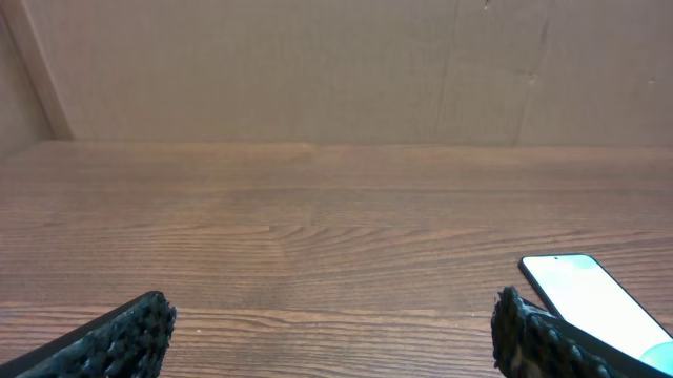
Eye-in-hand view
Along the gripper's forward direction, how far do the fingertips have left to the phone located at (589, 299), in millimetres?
155 mm
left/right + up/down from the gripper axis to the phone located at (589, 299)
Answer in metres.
right: 0.223 m, down: 0.147 m
